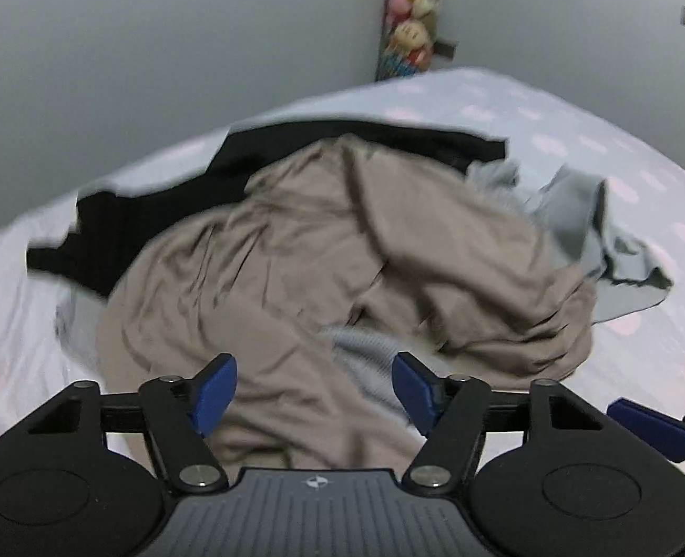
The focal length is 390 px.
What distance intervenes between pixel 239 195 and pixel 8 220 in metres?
1.053

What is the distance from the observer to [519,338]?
10.11 inches

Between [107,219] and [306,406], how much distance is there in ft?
0.838

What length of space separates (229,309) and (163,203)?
163 mm

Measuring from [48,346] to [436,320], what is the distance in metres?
0.284

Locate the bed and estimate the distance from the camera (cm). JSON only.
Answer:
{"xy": [577, 127], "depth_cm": 74.4}

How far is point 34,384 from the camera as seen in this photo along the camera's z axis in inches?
8.12

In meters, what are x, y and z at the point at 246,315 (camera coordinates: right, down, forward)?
(-0.059, 0.023, 0.236)

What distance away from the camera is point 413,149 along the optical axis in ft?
1.210

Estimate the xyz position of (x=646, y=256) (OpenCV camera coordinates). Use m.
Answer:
(0.360, -0.023, 0.359)

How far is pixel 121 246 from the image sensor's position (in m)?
0.295

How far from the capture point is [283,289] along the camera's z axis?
262 mm

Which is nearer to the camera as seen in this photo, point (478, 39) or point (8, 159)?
point (8, 159)

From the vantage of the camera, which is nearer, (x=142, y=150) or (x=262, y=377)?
(x=262, y=377)

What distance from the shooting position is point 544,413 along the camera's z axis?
77 mm

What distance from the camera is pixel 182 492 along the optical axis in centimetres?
5.6

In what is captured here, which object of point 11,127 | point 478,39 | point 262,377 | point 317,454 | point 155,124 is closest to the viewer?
point 317,454

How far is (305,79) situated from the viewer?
1539 millimetres
